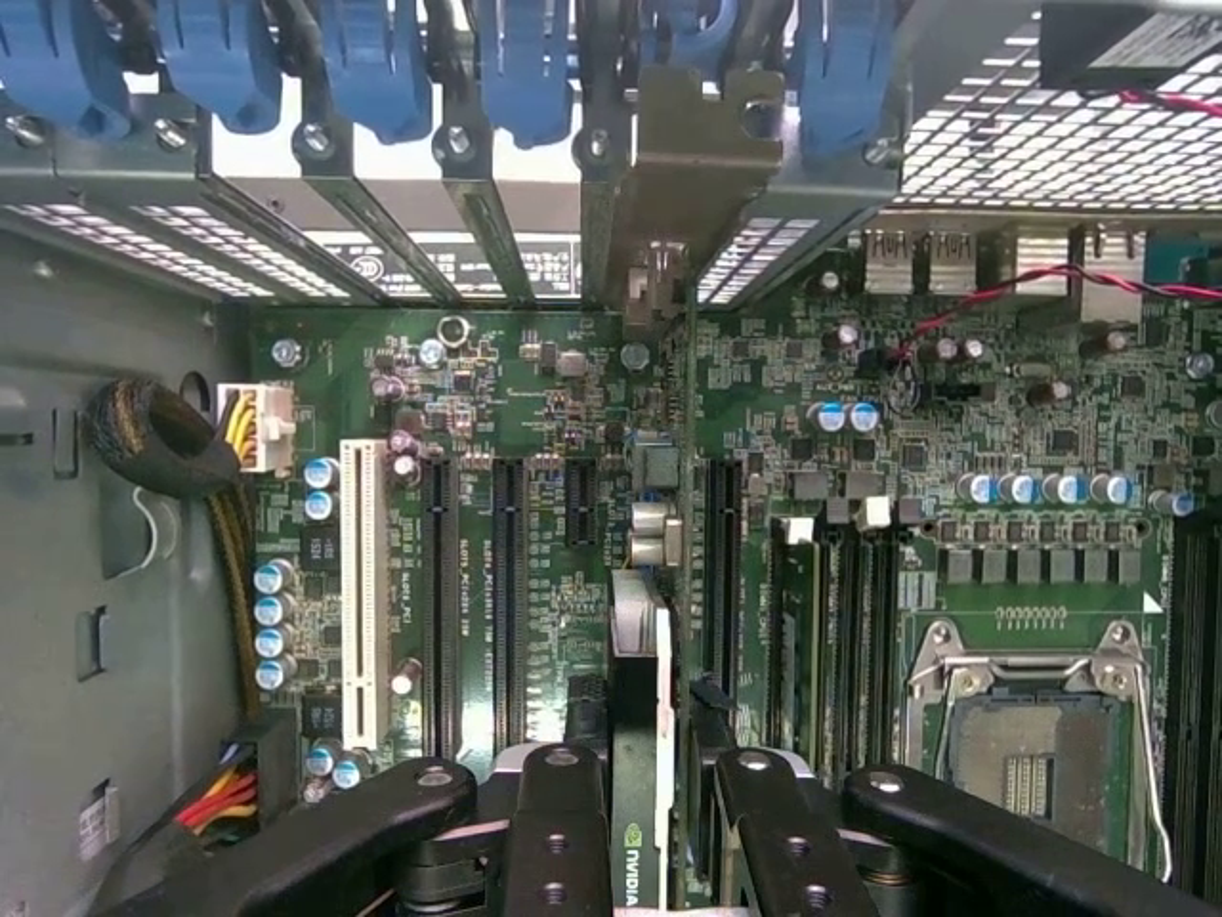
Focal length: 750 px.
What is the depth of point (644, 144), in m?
0.102
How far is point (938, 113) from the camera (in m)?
0.130
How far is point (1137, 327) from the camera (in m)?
0.223
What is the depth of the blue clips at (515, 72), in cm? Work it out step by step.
True size ≈ 1.2 cm
Endpoints: (479, 76), (569, 68)
Size in pixels = √((569 - 479)² + (76 - 68)²) = 90 px
Distance from the camera = focal length · true size / size in pixels = 750 · 1.2 / 90 = 10.0 cm
